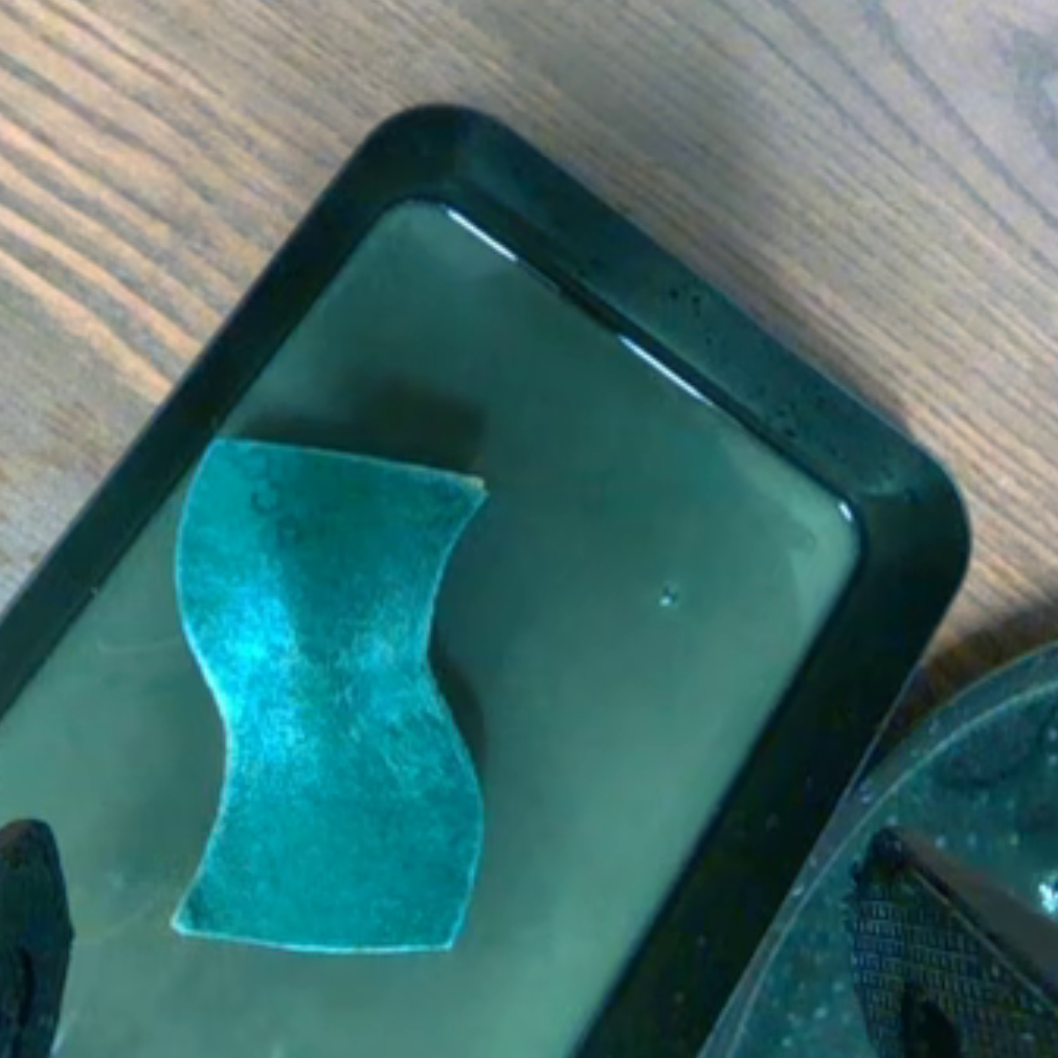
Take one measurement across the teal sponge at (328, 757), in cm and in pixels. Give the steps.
Physical span ~ 11.5 cm
Opposite edges: (327, 953), (331, 450)
Span in pixels = sqrt((331 - 327)**2 + (953 - 450)**2) = 503 px
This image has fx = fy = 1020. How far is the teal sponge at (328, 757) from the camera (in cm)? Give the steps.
Distance = focal length * physical span / span in pixels = 1020 * 11.5 / 503 = 23.3 cm
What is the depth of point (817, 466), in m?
0.293
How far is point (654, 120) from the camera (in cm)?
30.1
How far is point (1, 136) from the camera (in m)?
0.262
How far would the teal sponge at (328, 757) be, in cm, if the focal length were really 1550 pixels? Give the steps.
Distance = focal length * physical span / span in pixels = 1550 * 11.5 / 503 = 35.4 cm
